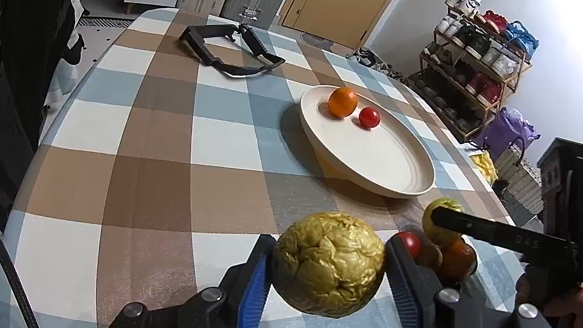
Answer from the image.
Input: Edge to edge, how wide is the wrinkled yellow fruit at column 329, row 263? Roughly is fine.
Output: Roughly 4 cm
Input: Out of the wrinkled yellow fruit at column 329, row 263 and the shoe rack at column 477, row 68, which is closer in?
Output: The wrinkled yellow fruit
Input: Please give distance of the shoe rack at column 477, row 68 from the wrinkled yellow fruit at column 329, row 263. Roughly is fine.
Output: Roughly 185 cm
